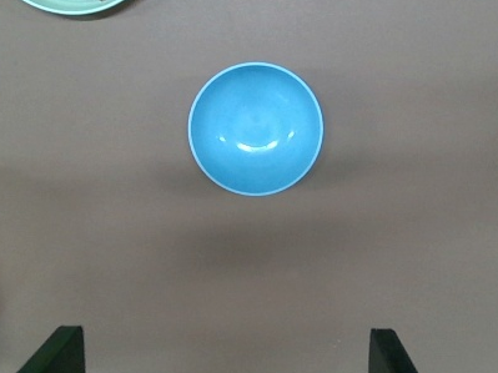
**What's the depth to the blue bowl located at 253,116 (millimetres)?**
The camera sees the blue bowl located at 253,116 at a depth of 519 millimetres.

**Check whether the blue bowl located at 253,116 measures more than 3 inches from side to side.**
Yes

